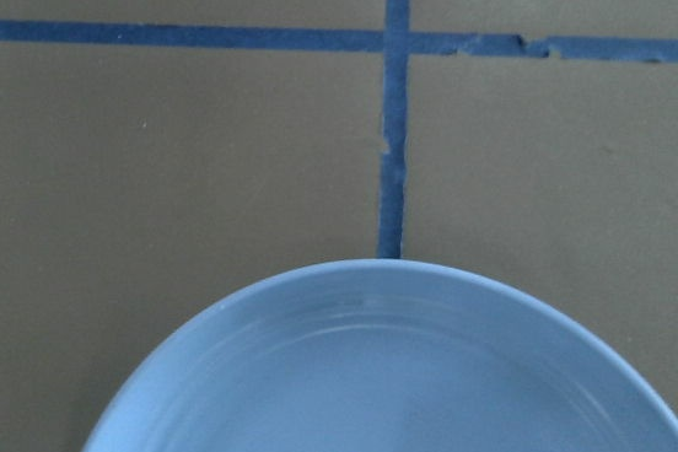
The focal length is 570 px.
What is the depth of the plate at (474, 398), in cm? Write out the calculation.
Actual size: about 17.8 cm
Opposite edges: (125, 384), (646, 384)
Apparent size = 646 - 125 = 521 px
Distance from the camera = focal length * actual size / apparent size = 570 * 17.8 / 521 = 19.5 cm
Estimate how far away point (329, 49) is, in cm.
24.1
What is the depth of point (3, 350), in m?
0.230
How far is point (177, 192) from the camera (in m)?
0.236
